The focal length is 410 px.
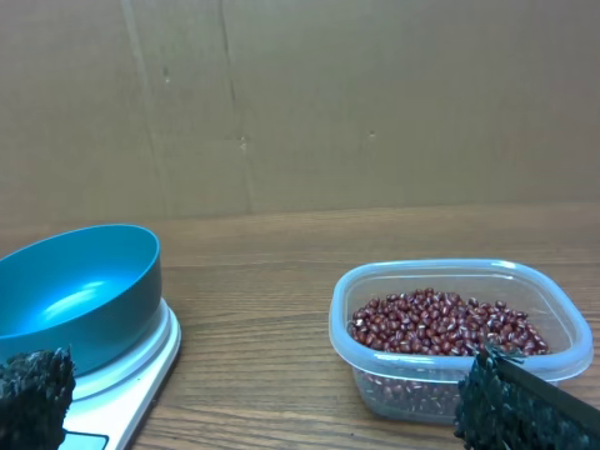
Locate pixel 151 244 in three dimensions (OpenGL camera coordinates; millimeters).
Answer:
(-137, -18, -367)

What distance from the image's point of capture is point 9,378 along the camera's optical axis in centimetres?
7.0

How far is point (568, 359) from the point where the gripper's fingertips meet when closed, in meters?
0.219

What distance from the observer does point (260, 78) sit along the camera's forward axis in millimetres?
566

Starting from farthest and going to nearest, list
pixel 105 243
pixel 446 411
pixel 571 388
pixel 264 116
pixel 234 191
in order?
pixel 234 191, pixel 264 116, pixel 105 243, pixel 571 388, pixel 446 411

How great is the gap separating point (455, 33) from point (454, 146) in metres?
0.146

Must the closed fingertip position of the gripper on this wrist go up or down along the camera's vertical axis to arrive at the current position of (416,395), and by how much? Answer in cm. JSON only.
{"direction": "down", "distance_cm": 7.5}

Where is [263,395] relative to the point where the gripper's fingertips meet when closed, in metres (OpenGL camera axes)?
(-0.023, -0.102, -0.228)

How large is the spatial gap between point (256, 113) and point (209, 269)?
0.783ft

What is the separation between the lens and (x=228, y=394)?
326 millimetres

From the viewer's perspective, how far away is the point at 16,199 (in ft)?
2.289

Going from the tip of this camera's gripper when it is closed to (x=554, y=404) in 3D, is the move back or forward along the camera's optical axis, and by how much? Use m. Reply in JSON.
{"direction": "back", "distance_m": 0.023}

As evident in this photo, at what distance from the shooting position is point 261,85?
0.571 meters

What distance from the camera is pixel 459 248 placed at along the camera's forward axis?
0.499m

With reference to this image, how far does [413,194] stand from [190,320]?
1.218ft

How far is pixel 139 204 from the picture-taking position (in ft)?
2.204

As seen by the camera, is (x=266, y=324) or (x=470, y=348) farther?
(x=266, y=324)

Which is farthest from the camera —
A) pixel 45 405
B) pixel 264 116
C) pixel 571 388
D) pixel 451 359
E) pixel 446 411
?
pixel 264 116

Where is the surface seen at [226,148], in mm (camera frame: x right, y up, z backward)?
(-113, 118, -614)

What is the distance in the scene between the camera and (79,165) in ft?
2.151

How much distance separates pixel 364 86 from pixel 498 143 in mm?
198

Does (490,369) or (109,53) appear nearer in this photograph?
(490,369)

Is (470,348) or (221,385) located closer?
(470,348)

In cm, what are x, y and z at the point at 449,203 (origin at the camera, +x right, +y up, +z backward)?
(21.8, 3.2, -61.1)

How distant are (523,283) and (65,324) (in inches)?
13.15

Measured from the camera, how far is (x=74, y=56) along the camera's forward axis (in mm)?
580

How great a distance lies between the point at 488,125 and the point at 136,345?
508 millimetres
